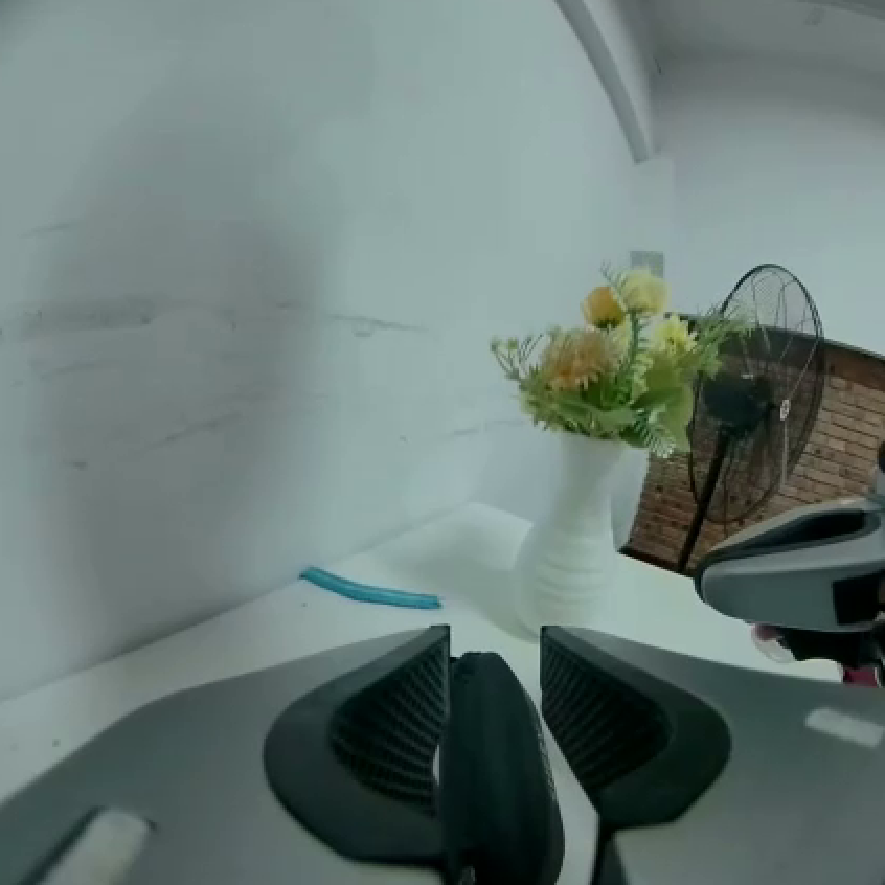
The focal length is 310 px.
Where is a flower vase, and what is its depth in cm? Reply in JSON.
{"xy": [563, 563], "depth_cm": 25.7}
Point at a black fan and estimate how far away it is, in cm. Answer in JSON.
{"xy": [754, 411], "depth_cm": 76.4}
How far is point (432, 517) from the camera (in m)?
0.502
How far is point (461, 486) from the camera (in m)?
0.551
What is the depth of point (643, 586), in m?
0.386
